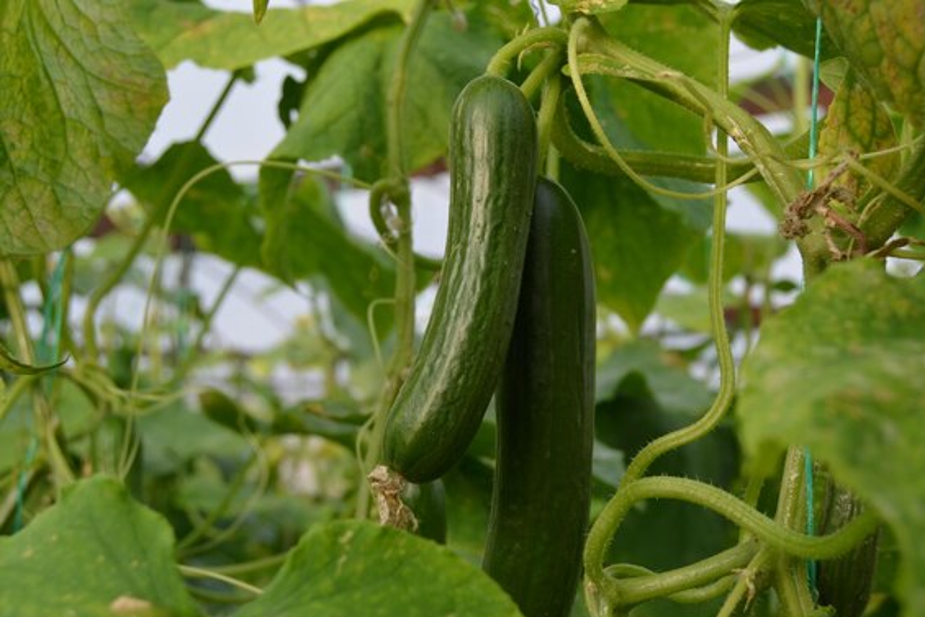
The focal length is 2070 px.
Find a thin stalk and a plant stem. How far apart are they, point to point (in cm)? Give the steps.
Thin stalk: pixel (722, 508), depth ≈ 63.3 cm
Plant stem: pixel (712, 311), depth ≈ 69.5 cm
Difference across the image ≈ 6.1 cm
Depth difference = 69.5 − 63.3 = 6.2 cm
Total distance = √(difference across the image² + depth difference²) = √(6.1² + 6.2²) = 8.7 cm
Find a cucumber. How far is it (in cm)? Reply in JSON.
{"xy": [545, 421], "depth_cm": 66.6}
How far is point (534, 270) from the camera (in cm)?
67.5
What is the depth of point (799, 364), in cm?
53.6
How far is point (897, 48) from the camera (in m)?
0.603
